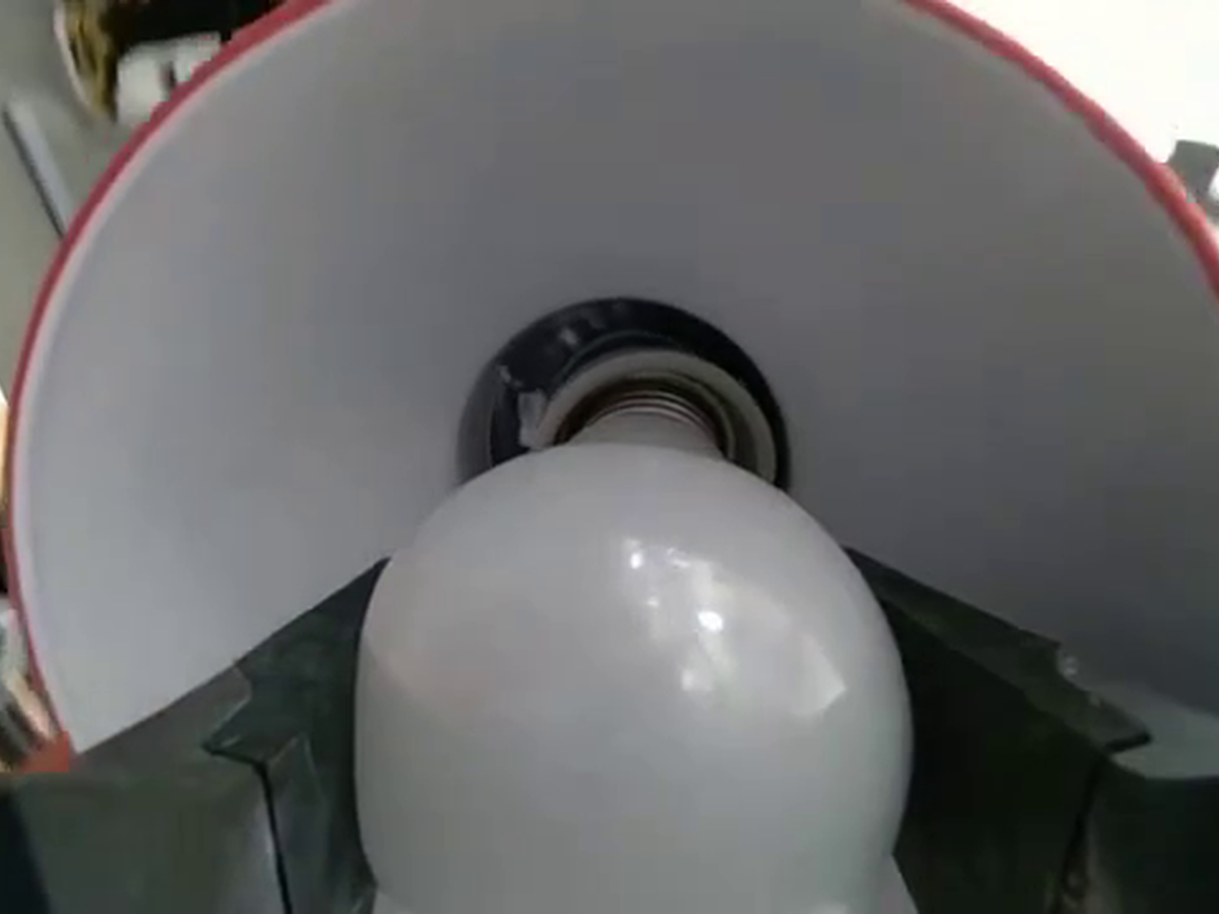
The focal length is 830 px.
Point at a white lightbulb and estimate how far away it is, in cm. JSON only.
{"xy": [641, 686], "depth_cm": 7.2}
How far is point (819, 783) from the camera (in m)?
0.072
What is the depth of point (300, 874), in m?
0.074
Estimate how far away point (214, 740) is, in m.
0.065
